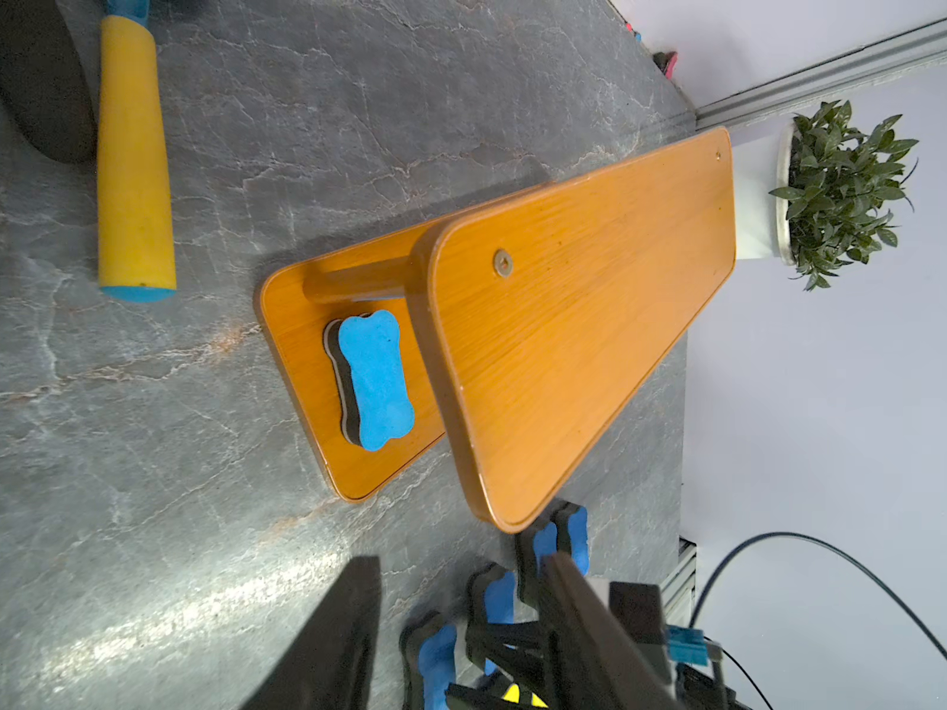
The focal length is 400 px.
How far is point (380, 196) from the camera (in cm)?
25.4
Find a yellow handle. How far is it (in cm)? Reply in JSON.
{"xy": [134, 196], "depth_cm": 15.5}
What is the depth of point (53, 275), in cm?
15.6
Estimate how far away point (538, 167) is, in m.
0.365
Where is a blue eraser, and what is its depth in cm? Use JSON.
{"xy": [363, 338], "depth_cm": 21.6}
